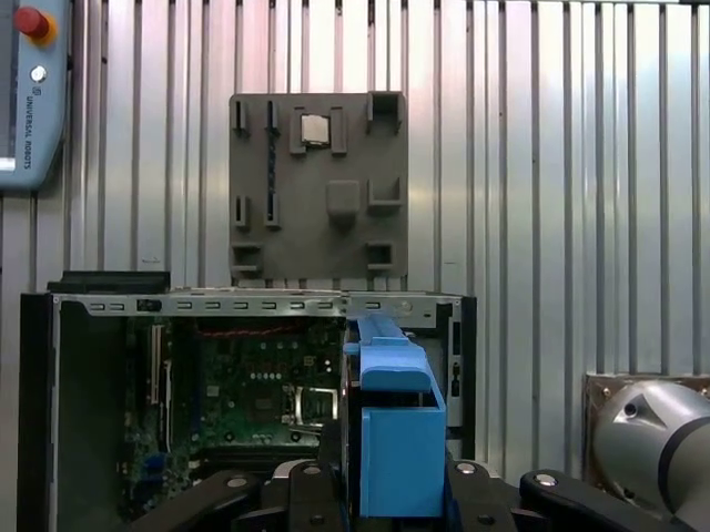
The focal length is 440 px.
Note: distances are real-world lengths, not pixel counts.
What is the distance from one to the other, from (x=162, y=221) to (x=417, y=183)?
0.31 metres

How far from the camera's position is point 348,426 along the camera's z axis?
11.5 cm

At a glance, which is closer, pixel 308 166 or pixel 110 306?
pixel 110 306

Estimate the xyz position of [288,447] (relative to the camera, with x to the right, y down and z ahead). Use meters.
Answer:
(-0.072, 0.200, 0.498)

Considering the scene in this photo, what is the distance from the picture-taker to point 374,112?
0.51 m

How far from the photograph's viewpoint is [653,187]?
21.02 inches

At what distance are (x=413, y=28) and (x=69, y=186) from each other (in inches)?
17.98

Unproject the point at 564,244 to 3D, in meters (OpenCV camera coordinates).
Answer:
(0.256, -0.032, 0.530)

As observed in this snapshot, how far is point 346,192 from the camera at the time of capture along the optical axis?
0.38 m

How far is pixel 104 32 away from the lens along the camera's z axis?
526 millimetres

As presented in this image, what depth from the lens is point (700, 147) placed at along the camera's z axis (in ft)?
1.76

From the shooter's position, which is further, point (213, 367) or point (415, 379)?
point (213, 367)

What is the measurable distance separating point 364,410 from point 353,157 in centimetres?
44.0

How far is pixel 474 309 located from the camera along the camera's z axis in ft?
1.15

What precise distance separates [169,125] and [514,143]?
1.362 feet

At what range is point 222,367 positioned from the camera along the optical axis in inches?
19.65

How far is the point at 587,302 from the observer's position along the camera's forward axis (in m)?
0.53

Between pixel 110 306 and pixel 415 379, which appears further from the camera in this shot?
pixel 110 306

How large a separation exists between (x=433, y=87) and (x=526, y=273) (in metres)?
0.25

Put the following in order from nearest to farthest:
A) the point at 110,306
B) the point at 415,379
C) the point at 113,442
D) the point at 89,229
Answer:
the point at 415,379
the point at 110,306
the point at 113,442
the point at 89,229

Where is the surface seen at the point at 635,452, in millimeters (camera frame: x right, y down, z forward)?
(300, 193, 462)

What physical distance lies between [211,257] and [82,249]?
0.15 metres

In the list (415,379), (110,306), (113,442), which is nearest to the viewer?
(415,379)
